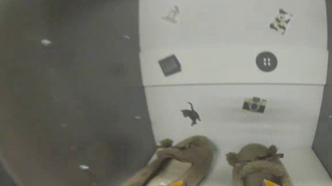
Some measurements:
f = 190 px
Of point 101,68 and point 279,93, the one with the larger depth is point 279,93.
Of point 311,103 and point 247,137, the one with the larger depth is point 247,137.
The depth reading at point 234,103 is 0.334 m.
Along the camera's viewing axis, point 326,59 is 0.246 m out.
